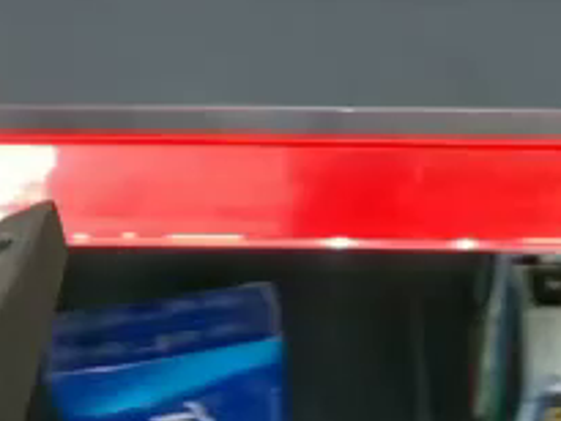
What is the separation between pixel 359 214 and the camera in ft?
1.008

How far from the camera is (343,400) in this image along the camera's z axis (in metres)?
0.702

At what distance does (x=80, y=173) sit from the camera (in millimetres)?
307

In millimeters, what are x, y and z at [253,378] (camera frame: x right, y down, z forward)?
(-17, 111, 584)

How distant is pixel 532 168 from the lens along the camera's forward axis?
0.988 feet

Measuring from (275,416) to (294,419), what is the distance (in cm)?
8.2

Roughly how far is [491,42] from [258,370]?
0.315 m

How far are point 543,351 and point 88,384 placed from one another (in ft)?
0.915

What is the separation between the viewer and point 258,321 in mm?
571

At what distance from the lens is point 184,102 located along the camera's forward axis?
30.9 cm

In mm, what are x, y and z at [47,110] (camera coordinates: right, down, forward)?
(-77, -33, 310)

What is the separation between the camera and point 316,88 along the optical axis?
312mm

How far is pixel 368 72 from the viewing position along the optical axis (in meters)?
0.319

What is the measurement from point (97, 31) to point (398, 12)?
0.372ft

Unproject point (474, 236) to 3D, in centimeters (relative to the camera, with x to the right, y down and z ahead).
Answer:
(6.8, 0.9, 30.7)

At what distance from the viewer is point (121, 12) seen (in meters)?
0.352

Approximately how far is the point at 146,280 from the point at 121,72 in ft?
1.435

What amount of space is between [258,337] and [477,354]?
0.195 meters
